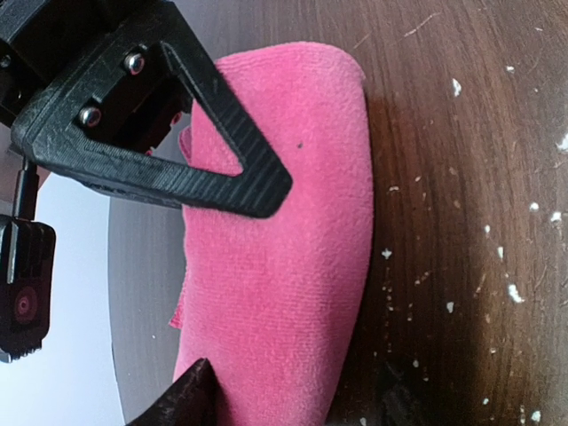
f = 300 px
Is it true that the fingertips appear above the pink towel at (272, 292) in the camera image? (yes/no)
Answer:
no
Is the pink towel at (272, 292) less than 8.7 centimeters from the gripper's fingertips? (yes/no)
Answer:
yes
